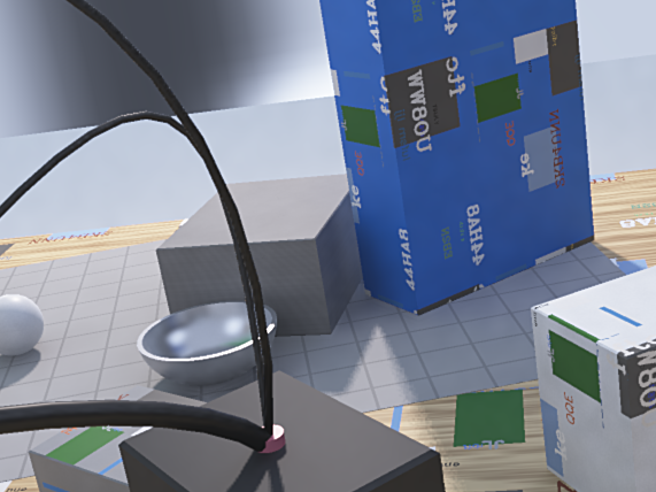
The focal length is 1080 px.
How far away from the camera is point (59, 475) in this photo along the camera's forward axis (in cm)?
54.1

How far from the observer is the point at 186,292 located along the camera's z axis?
72.0 centimetres

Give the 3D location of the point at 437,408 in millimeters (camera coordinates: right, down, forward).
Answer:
(60, 89, 590)

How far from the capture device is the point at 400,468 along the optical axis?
396mm

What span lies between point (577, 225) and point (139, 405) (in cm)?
46.9

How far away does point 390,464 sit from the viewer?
0.40m

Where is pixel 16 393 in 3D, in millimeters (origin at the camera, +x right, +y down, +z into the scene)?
(-202, 96, 695)

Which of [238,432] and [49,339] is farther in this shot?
[49,339]

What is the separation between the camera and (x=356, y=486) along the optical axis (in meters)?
0.39

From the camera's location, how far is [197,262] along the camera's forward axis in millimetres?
710

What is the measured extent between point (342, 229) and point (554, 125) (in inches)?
6.39

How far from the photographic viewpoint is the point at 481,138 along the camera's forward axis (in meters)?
0.71

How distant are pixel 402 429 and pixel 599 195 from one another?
1.261 feet

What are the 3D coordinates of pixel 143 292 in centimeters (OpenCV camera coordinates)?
(-14.4, 3.6, 83.7)

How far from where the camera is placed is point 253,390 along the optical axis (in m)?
0.47

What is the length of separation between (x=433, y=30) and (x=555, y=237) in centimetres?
18.6

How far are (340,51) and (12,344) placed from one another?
299 millimetres

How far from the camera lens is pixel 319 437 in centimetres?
42.6

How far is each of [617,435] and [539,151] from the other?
32.6cm
